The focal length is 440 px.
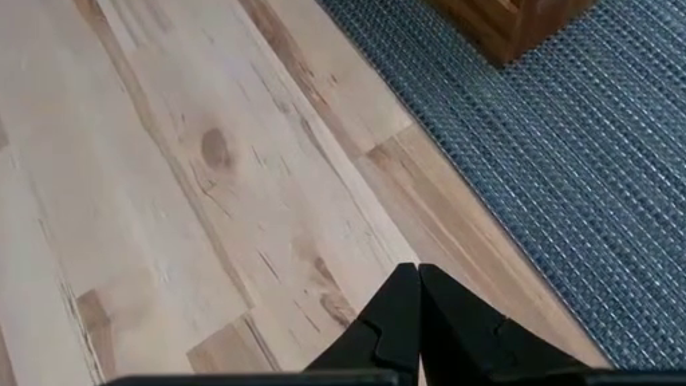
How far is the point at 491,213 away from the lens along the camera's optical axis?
0.232 meters

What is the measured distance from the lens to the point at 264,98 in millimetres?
286

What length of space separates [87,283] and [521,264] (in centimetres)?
24.5

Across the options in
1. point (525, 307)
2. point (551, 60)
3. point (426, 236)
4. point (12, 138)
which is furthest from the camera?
point (12, 138)

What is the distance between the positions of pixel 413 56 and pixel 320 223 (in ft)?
0.399

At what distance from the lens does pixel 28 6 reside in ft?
1.173

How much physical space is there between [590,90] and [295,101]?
0.586ft

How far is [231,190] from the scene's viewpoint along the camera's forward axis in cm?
26.7

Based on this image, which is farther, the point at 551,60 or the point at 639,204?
the point at 551,60

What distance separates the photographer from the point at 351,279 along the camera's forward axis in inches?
9.20

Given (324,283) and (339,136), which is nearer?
(324,283)

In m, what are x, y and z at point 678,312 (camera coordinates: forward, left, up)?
(0.196, -0.164, -0.058)

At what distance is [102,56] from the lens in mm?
325

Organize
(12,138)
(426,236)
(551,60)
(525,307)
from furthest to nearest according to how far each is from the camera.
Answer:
1. (12,138)
2. (551,60)
3. (426,236)
4. (525,307)

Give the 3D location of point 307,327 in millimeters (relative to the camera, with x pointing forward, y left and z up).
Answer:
(229, 18, -71)

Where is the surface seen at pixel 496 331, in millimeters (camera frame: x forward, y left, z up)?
(67, -24, -22)

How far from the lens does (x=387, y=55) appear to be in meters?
0.281

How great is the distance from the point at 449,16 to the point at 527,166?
11.1cm

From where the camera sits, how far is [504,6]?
0.229 meters

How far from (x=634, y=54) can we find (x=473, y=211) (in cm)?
14.0

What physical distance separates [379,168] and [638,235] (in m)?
0.143

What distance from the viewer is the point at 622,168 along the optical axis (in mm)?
227
